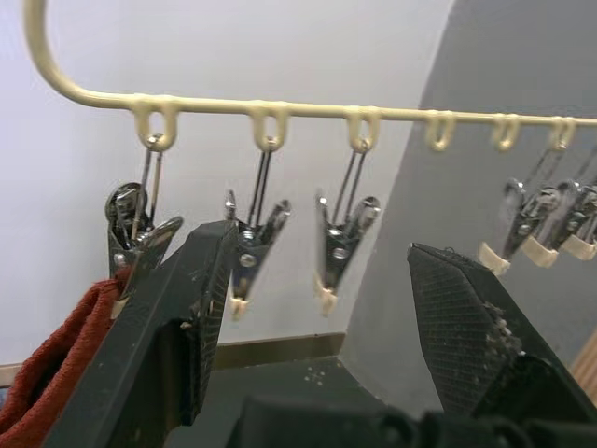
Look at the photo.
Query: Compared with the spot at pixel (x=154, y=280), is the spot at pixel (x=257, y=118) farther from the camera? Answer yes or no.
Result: Yes
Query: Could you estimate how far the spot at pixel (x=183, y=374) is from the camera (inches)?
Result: 2.7
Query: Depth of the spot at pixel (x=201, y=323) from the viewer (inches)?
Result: 2.6
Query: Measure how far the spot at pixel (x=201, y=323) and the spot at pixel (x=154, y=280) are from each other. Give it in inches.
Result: 0.5
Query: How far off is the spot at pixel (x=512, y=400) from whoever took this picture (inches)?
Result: 2.5
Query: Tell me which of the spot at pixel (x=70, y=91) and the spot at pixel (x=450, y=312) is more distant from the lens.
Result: spot at pixel (x=70, y=91)
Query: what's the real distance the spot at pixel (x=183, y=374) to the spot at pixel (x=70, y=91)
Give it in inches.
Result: 5.5
